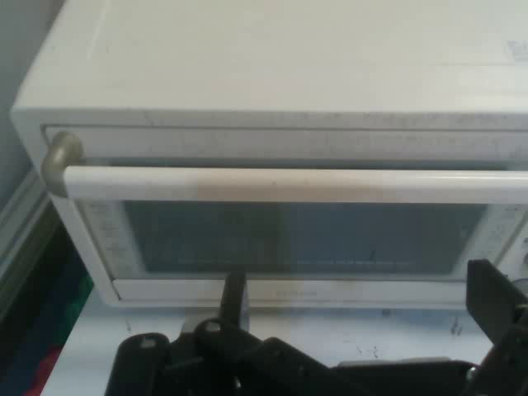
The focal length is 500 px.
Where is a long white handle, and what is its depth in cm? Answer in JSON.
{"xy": [289, 186], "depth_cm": 33.7}
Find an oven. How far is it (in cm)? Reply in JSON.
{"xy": [280, 66], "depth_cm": 38.7}
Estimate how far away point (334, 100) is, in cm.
36.2
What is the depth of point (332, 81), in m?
0.375
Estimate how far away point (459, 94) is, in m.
0.365
